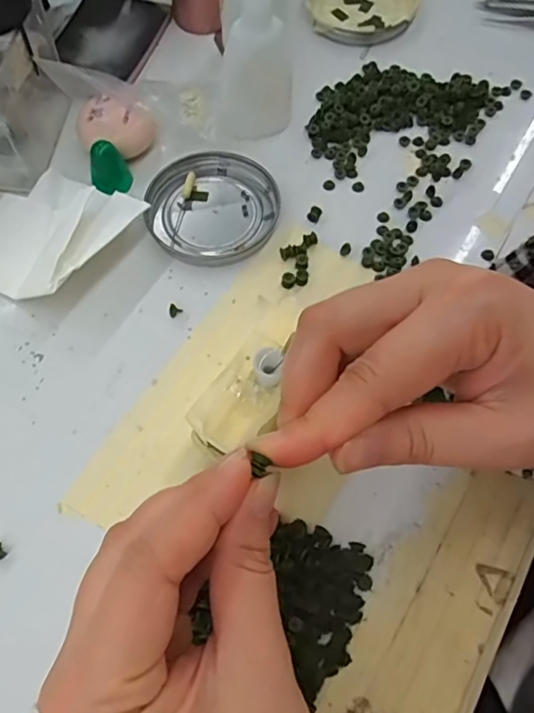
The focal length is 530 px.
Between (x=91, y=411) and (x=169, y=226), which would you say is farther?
(x=169, y=226)

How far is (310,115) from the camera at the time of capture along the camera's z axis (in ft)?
1.203

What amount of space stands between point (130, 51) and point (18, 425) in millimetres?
275

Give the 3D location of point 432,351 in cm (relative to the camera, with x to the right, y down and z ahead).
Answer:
(4.8, -0.1, 15.9)

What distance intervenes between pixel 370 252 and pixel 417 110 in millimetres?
116

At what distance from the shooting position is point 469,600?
23.7cm

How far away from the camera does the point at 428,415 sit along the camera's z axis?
0.560ft

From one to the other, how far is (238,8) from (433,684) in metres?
0.348

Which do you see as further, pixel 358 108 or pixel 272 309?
pixel 358 108

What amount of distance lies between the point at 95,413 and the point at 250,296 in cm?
10.6

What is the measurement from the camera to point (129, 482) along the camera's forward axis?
0.254m

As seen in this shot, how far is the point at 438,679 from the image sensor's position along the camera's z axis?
22.3 cm

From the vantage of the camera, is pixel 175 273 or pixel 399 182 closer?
pixel 175 273

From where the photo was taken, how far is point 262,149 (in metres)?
0.344

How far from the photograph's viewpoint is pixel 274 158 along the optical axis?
34.6 centimetres

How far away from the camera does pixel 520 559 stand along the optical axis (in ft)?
0.803

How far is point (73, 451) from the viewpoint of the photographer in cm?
26.1

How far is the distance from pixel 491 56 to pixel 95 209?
305 millimetres

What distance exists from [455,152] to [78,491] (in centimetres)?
30.3

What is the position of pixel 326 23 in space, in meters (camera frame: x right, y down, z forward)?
(0.042, -0.237, 0.399)

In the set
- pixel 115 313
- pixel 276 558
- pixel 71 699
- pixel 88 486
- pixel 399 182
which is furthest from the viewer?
pixel 399 182

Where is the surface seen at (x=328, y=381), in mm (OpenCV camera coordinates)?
(19, 8, 172)

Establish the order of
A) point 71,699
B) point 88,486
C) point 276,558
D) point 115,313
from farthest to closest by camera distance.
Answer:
1. point 115,313
2. point 88,486
3. point 276,558
4. point 71,699
